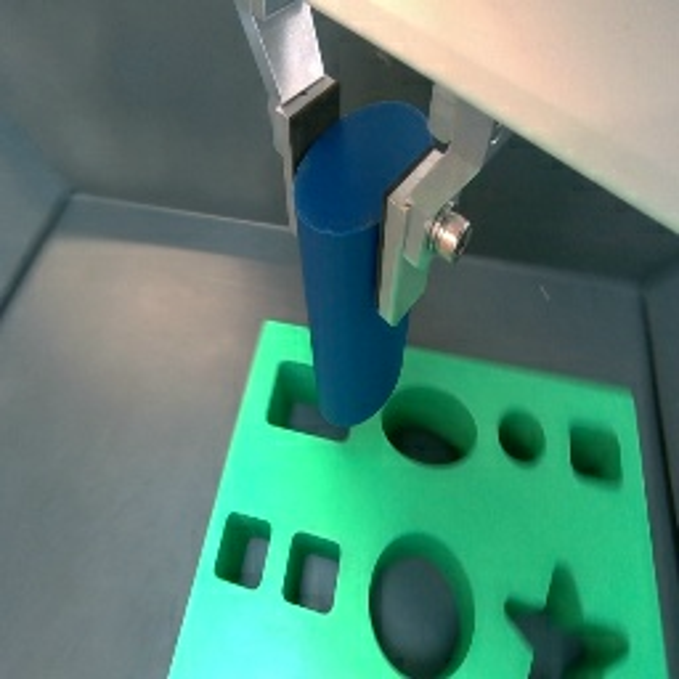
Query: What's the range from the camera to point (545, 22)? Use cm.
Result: 6.2 cm
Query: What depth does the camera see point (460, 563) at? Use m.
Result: 0.218 m
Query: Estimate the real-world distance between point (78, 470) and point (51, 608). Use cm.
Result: 7.1 cm
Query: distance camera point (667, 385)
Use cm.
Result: 28.6 cm
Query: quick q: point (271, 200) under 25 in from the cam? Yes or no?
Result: yes
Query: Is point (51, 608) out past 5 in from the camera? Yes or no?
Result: yes
